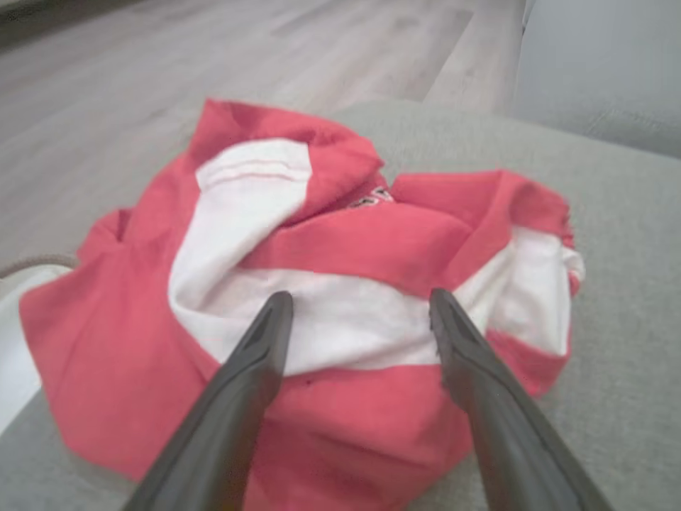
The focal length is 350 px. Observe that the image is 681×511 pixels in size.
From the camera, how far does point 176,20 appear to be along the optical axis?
155.0cm

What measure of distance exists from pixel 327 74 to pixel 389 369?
1.293 m

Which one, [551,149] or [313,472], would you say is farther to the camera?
[551,149]

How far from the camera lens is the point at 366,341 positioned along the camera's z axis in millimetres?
92

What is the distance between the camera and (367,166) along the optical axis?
0.426ft

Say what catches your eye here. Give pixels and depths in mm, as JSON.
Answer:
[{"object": "pale wood floor", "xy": [117, 85], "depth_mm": 1126}]

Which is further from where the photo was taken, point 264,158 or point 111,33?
point 111,33

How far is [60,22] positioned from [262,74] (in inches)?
43.71

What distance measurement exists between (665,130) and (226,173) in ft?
1.568

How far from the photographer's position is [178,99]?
106.8 cm

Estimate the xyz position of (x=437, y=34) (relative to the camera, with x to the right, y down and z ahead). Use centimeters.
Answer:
(43.4, -98.9, 154.7)

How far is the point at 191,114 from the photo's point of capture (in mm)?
1007

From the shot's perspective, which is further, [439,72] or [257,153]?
[439,72]

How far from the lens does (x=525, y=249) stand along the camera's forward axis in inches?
4.27

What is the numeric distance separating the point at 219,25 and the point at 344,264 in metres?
1.788

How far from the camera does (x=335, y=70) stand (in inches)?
48.58

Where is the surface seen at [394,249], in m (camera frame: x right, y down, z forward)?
(0.016, -0.002, 0.102)

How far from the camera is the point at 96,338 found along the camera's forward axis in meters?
0.119
